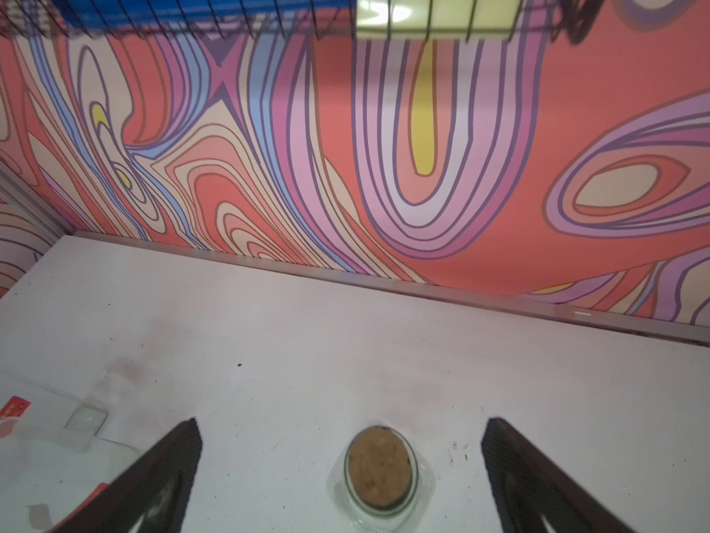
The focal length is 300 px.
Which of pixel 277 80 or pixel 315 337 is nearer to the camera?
pixel 277 80

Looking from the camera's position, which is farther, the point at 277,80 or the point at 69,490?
the point at 277,80

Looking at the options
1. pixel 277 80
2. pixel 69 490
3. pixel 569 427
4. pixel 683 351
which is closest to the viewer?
pixel 69 490

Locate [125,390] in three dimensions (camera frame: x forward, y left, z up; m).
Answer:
(0.415, 0.330, -0.166)

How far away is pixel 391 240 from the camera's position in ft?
1.503

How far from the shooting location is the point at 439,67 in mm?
286

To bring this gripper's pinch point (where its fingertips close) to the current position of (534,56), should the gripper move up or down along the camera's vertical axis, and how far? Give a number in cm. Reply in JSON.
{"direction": "up", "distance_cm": 21.9}

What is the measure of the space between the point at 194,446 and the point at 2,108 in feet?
2.133

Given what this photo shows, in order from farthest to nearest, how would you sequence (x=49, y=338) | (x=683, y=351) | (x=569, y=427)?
1. (x=49, y=338)
2. (x=683, y=351)
3. (x=569, y=427)

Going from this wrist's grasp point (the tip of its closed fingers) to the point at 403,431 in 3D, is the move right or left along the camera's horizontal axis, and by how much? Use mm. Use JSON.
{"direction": "right", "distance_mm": 61}

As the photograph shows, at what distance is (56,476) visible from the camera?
0.731ft

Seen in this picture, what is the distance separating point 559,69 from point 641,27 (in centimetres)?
5.1

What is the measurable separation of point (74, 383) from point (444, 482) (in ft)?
1.722

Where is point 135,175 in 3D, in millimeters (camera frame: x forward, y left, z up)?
(476, 362, 140)

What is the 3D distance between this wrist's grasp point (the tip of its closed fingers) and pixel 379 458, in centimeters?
2.2

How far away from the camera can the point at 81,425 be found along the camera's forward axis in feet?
1.279

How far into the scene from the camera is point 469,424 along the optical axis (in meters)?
0.364

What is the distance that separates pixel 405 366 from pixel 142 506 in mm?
368

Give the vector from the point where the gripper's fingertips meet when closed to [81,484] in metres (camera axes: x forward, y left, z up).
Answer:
(0.148, 0.228, -0.122)

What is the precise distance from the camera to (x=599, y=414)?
362 millimetres

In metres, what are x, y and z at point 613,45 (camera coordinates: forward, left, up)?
(0.246, -0.206, 0.164)

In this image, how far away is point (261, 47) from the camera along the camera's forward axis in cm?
30.3

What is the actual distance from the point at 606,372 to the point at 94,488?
565mm

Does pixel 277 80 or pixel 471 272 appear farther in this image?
pixel 471 272

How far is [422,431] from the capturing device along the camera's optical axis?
1.192ft

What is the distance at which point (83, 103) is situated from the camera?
39.5cm

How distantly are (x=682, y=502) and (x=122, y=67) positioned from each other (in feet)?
2.470
